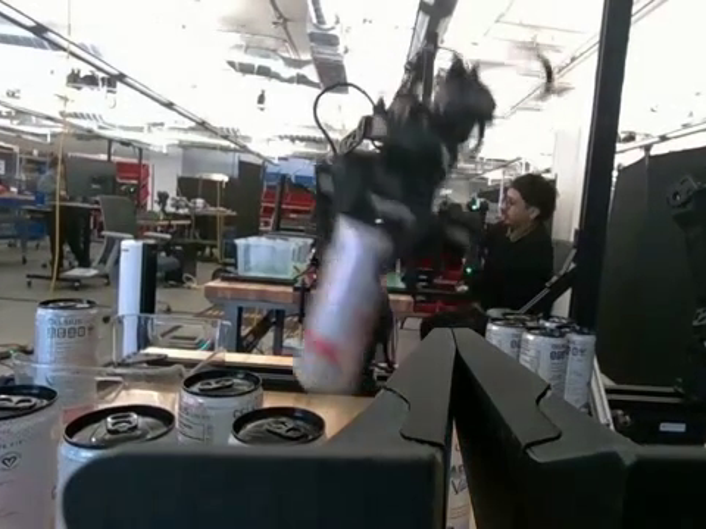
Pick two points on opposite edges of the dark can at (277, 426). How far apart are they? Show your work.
Physical span ≈ 5.4 cm
Endpoints: (233, 426), (324, 426)
Apparent span = 324 − 233 = 91 px
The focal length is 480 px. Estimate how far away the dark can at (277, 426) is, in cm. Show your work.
Depth = focal length × physical span / apparent span = 480 × 5.4 / 91 = 28.5 cm
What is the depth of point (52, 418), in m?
0.29
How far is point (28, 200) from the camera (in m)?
4.76
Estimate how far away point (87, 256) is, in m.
4.87
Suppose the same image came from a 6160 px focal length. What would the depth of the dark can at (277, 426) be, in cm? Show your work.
Depth = focal length × physical span / apparent span = 6160 × 5.4 / 91 = 365.5 cm
